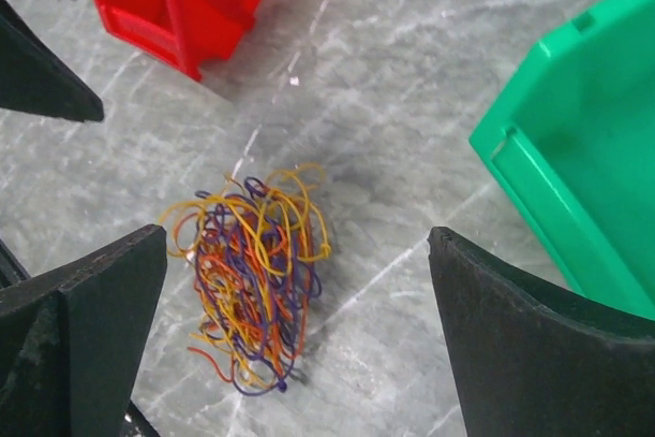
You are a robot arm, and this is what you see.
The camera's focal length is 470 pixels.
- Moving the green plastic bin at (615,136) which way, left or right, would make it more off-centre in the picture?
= right
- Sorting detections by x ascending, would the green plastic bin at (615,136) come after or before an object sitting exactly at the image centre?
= after
